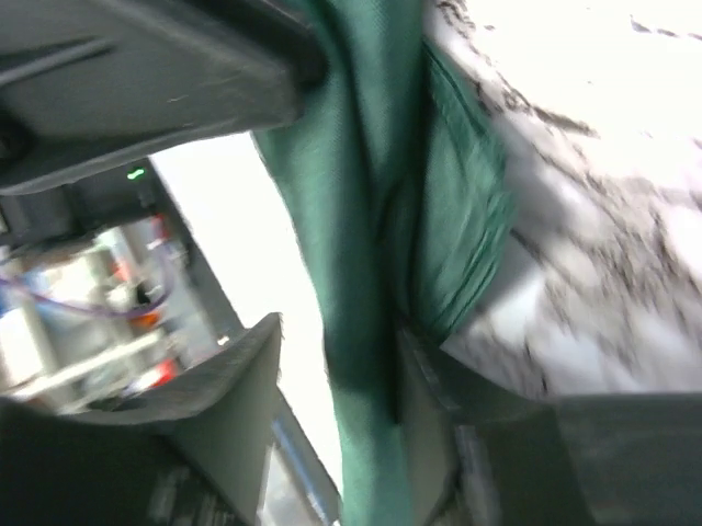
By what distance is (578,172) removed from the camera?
0.267 feet

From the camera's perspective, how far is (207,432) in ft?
0.249

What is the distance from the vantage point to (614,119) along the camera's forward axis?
0.239 feet

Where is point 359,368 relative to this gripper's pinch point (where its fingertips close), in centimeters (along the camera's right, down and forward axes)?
(0.8, 1.3, -1.5)

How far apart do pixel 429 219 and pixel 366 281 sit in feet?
0.078

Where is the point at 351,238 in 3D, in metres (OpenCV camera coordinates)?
(-0.001, -0.007, 0.111)

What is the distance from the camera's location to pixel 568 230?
0.088 metres

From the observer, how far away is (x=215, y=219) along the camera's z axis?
32.8cm

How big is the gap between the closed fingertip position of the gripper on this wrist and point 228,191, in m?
0.159

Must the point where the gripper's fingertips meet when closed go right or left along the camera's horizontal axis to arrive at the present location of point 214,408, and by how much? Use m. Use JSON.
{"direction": "left", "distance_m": 0.020}

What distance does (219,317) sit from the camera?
1.510 ft

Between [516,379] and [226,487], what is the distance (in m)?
0.078

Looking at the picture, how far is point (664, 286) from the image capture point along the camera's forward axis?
0.076 metres

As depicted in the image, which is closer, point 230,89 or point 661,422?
point 661,422

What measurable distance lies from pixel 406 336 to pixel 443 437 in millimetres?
52

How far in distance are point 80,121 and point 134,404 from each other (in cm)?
6.6

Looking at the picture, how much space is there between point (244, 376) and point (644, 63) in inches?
3.78

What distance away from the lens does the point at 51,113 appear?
9.6 cm

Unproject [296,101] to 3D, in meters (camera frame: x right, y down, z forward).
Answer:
(-0.012, -0.034, 0.088)

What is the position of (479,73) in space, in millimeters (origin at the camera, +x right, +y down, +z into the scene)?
(27, -41, 91)

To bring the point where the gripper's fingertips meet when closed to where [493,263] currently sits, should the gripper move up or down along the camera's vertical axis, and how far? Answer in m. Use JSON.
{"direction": "up", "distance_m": 0.020}

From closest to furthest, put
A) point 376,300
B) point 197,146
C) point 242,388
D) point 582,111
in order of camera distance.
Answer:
point 582,111, point 242,388, point 376,300, point 197,146

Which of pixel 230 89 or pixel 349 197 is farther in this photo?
pixel 349 197

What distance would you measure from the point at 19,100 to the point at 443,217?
10.1 cm

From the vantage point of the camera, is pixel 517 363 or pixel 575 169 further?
pixel 517 363

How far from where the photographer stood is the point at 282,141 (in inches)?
4.27

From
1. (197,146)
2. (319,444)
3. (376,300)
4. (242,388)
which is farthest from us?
(319,444)
